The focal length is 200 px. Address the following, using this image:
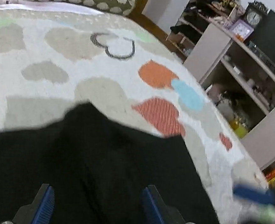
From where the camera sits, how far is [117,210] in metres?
0.160

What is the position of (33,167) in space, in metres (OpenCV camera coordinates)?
(-0.090, 0.047, 0.148)

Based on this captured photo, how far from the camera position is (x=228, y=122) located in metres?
1.459

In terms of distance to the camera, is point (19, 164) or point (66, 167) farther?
point (66, 167)

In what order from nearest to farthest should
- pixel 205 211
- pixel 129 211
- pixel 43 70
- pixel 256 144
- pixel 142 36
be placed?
pixel 129 211, pixel 205 211, pixel 43 70, pixel 142 36, pixel 256 144

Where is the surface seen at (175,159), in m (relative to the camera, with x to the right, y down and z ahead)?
(0.048, 0.057, 0.236)

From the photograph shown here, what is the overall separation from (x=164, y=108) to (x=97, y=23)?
0.332 metres

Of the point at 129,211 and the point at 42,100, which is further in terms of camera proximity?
the point at 42,100

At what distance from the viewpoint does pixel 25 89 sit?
224 millimetres

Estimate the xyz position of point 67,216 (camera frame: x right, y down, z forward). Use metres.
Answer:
(-0.055, 0.085, 0.135)

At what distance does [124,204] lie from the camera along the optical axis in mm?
166

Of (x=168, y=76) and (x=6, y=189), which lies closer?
(x=6, y=189)

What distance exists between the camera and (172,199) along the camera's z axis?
19.0cm

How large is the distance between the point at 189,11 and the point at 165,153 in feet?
7.398

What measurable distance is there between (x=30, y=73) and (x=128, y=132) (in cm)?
16.6

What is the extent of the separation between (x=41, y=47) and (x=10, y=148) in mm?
233

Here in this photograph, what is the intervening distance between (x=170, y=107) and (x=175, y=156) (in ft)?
0.416

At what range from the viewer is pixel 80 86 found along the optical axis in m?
0.275

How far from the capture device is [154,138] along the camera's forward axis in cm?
25.2

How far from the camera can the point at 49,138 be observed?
0.174 m

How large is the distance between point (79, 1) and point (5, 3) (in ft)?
0.772

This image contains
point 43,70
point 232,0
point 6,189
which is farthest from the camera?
point 232,0

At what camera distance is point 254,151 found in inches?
49.74
